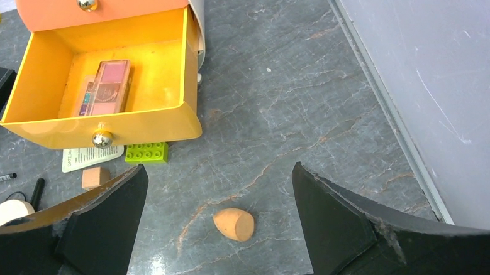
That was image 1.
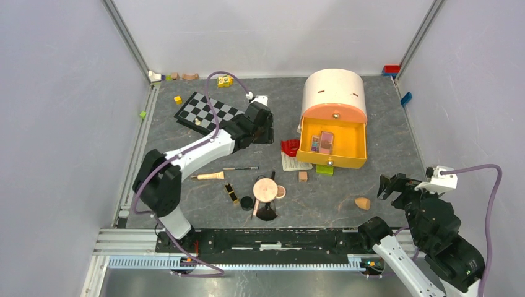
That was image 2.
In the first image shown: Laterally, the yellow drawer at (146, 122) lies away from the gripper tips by 8 cm left.
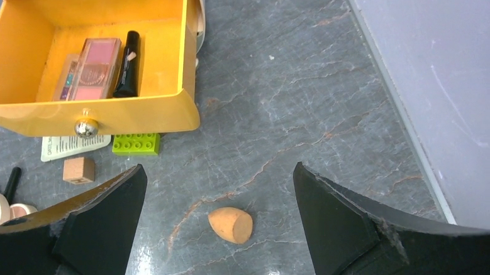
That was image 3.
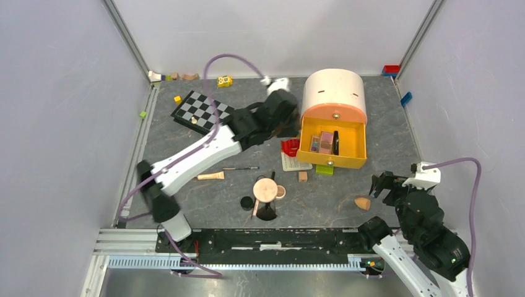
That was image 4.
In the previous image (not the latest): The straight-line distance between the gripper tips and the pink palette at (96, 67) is 25 cm.
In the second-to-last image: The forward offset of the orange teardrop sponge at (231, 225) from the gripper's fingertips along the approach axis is 4 cm.
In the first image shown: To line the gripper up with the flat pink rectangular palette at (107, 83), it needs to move 16 cm left.
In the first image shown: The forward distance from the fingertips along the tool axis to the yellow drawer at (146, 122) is 12 cm.
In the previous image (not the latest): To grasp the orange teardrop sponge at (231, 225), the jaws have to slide right.
